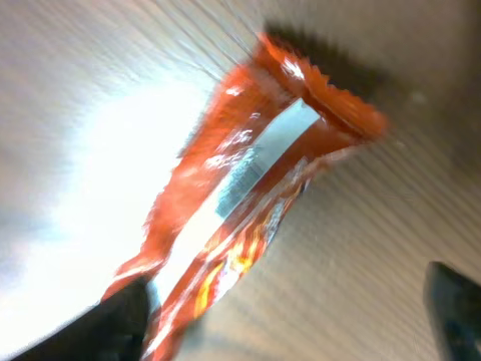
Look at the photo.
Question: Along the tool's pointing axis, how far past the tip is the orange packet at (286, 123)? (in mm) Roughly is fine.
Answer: Ignoring sideways offset, the orange packet at (286, 123) is ahead of the fingertips along the tool axis by 36 mm.

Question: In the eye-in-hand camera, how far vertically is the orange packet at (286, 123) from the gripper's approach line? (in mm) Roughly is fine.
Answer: For the arm to point straight at the orange packet at (286, 123), its up/down shift in the gripper's own frame is 42 mm up.

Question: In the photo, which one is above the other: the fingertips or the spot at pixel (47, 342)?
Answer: In the photo, the fingertips are above the spot at pixel (47, 342).

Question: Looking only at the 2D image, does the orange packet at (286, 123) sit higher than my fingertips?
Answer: Yes.

